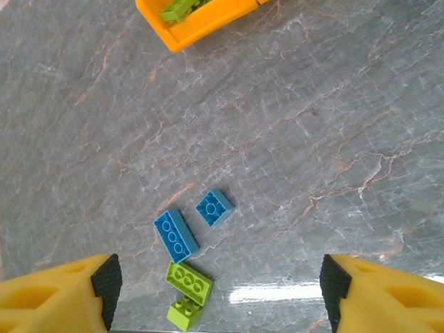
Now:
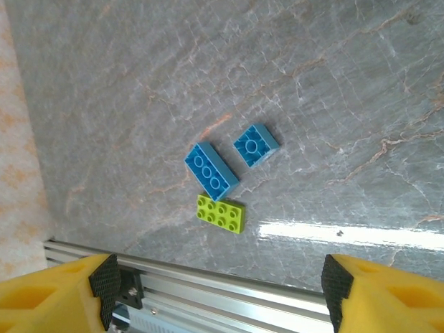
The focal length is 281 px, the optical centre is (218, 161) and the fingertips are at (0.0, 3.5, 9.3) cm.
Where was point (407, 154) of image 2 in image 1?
[327, 207]
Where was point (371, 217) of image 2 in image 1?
[310, 260]
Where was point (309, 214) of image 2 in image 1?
[263, 264]
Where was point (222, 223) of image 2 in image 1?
[189, 282]
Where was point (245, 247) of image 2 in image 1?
[212, 302]
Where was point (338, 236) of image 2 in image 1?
[288, 280]
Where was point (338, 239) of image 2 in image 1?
[289, 283]
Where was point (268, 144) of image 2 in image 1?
[224, 206]
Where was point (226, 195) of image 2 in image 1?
[190, 256]
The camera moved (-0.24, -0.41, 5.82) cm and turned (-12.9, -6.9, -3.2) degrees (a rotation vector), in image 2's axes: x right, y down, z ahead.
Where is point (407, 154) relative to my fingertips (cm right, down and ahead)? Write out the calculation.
Match in image 1: (327, 207)
Lens distortion: small
Corrected for the turn = (327, 207) rotated by (12.9, 6.9, 3.2) degrees = (365, 151)
Parallax in x = 365 - 407 = -42 px
Pixels from centre = 365 - 218 = 147 px
Depth = (focal length · move right - pixels from centre · move ahead) / parallax = (281 · (-0.24) - 147 · 5.82) / (-42) = (-67.44 - 855.54) / (-42) = -922.98 / (-42) = 22.0 cm
Right of the camera = (x - centre x) · depth / focal length = (407 - 218) · 22.0 / 281 = 14.8 cm
Down from the camera = (y - centre y) · depth / focal length = (154 - 161) · 22.0 / 281 = -0.5 cm
Offset = (right, down, depth) - fingertips = (14.8, -0.5, 22.0) - (0.0, 3.5, 9.3) = (14.8, -4.0, 12.7) cm
Is that point where the fingertips would close? no
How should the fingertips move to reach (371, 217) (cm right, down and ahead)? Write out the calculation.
Match in image 1: (310, 260)
Lens distortion: small
Corrected for the turn = (310, 260) rotated by (12.9, 6.9, 3.2) degrees = (339, 202)
Parallax in x = 339 - 371 = -32 px
Pixels from centre = 339 - 218 = 121 px
Depth = (focal length · move right - pixels from centre · move ahead) / parallax = (281 · (-0.24) - 121 · 5.82) / (-32) = (-67.44 - 704.22) / (-32) = -771.66 / (-32) = 24.1 cm
Right of the camera = (x - centre x) · depth / focal length = (371 - 218) · 24.1 / 281 = 13.1 cm
Down from the camera = (y - centre y) · depth / focal length = (217 - 161) · 24.1 / 281 = 4.8 cm
Offset = (right, down, depth) - fingertips = (13.1, 4.8, 24.1) - (0.0, 3.5, 9.3) = (13.1, 1.3, 14.8) cm
Is that point where the fingertips would close? no
